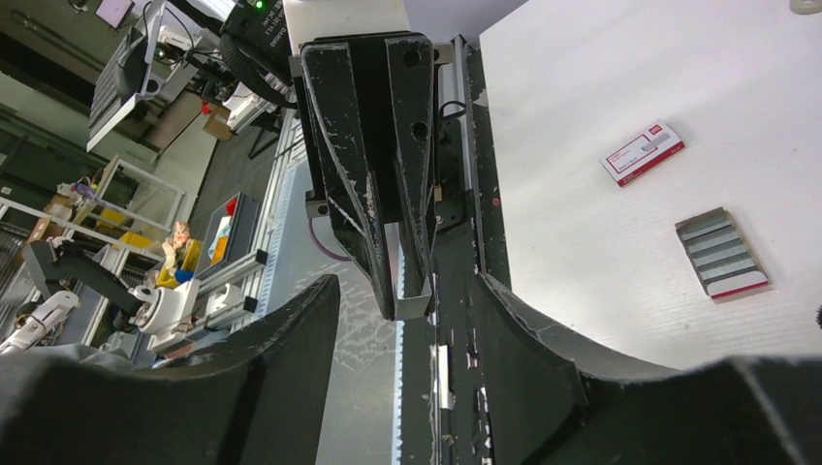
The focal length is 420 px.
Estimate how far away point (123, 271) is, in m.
3.212
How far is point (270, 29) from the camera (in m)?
0.247
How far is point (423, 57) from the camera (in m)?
0.188
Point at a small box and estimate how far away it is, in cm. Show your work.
Pixel: (657, 142)
Edge pixels: (633, 138), (652, 167)
Size in the image = sqrt((652 - 633)**2 + (167 - 138)**2) = 35 px
Physical size ~ 3.6 cm
Distance = focal length * physical size / size in the image = 420 * 3.6 / 35 = 43.2 cm
